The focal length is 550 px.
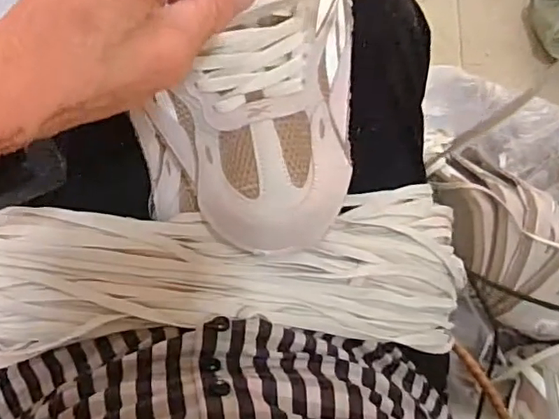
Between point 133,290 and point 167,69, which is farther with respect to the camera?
point 133,290

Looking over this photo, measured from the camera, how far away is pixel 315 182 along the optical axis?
333 mm

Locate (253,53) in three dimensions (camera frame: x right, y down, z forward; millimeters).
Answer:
(-15, -89, 315)

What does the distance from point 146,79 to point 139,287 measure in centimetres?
18.8

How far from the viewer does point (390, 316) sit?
0.394 meters

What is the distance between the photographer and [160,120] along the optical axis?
362 millimetres

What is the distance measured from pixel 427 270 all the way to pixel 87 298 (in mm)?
245

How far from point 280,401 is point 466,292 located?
0.414 meters

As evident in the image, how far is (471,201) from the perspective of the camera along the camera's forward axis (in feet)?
2.046

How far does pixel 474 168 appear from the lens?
661 mm

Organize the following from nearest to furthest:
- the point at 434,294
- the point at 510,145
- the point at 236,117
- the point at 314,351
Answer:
the point at 236,117 → the point at 314,351 → the point at 434,294 → the point at 510,145

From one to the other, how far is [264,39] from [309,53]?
3.0cm

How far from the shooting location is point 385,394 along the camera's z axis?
1.135 feet

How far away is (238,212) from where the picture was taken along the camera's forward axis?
0.333 m

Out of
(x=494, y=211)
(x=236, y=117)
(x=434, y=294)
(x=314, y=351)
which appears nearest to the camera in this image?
(x=236, y=117)

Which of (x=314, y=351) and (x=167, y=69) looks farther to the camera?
(x=314, y=351)

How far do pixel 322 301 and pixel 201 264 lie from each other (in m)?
0.086

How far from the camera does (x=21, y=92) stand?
0.195 meters

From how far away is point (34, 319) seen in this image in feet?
1.200

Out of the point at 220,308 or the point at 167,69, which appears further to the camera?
the point at 220,308

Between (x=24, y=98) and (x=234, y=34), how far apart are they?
14.3 cm

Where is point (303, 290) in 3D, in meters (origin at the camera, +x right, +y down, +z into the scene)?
(0.016, 0.055, 0.375)

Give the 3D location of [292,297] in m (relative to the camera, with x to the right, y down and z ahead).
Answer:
(0.009, 0.059, 0.373)
